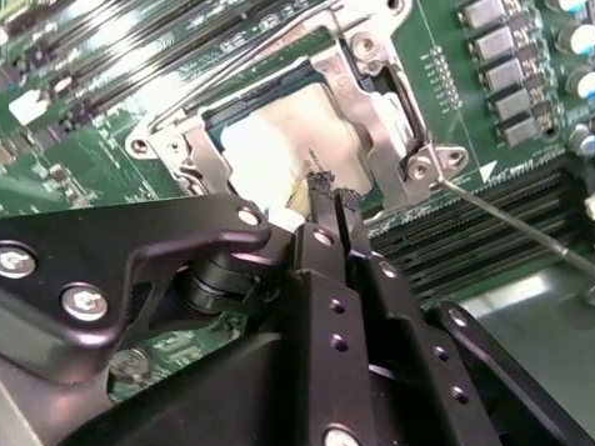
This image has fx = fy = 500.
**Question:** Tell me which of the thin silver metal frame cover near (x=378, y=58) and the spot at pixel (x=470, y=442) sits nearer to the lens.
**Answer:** The spot at pixel (x=470, y=442).

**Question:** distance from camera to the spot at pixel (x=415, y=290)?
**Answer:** 200 mm.

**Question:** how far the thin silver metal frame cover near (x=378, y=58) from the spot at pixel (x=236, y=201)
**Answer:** 66 mm.

